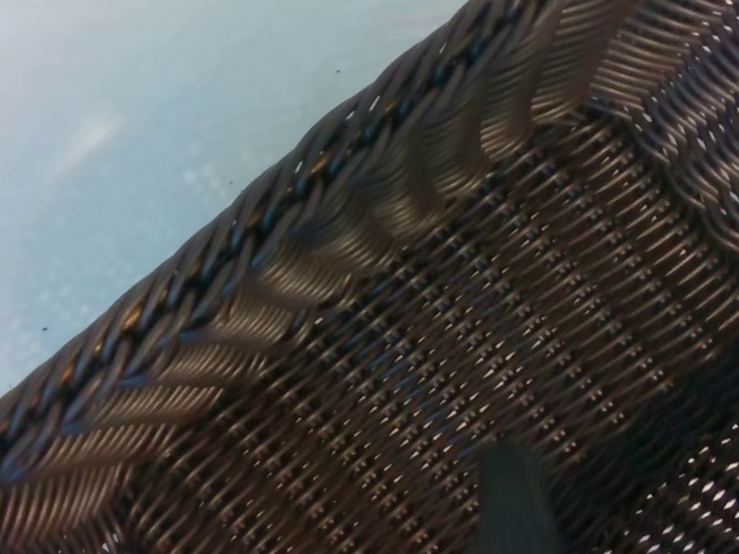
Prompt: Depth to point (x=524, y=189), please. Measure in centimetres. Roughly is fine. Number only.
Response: 25

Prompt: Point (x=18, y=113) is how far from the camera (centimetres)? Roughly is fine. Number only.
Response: 24

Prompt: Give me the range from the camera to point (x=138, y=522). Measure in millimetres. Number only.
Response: 259

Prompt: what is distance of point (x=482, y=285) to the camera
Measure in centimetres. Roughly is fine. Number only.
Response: 25

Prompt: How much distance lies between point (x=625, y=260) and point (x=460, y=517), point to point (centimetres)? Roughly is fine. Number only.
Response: 11

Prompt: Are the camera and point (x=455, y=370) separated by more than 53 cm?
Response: no

